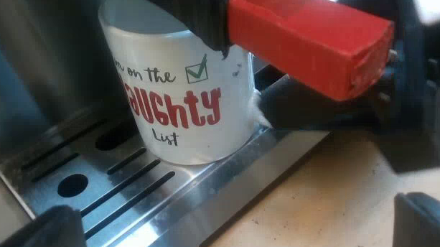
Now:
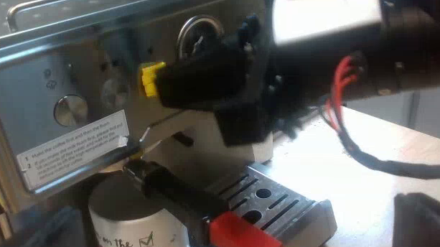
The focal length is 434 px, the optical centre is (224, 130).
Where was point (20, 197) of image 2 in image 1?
out of view
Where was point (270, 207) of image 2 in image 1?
hidden
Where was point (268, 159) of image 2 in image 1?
hidden
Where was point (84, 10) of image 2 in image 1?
out of view
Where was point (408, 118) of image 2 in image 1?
out of view
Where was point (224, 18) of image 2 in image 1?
out of view
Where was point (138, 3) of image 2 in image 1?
out of view
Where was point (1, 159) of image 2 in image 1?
out of view
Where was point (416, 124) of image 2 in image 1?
out of view
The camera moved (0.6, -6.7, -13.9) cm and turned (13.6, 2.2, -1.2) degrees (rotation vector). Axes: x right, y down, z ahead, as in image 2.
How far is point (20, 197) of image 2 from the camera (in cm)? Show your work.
Match in image 1: out of view, so can't triangulate
Estimated depth ≈ 25.3 cm
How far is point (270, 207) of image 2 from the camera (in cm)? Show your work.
Match in image 1: hidden, so can't triangulate
Estimated depth ≈ 49.3 cm
